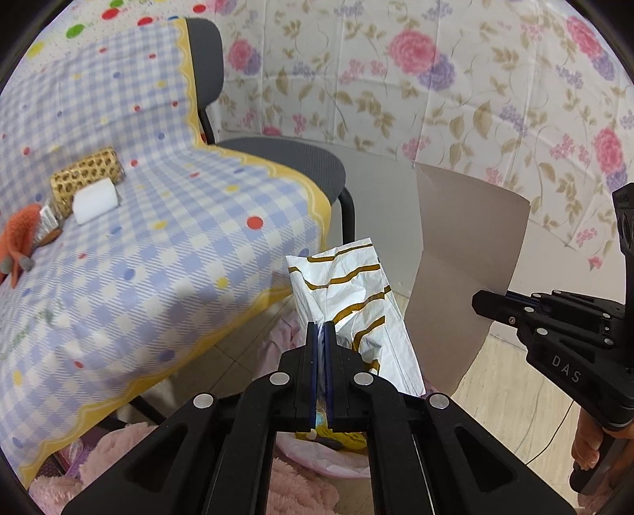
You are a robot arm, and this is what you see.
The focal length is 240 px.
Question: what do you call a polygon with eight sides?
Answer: an octagon

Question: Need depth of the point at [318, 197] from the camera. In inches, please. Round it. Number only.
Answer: 10

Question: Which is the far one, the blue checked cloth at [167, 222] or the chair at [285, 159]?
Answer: chair

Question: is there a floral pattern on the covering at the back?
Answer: yes, it has flowers

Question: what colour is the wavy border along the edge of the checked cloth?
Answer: yellow

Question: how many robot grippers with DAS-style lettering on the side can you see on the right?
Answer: there is one on the right.

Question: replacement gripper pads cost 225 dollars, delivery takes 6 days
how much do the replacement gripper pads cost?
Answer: 225 dollars

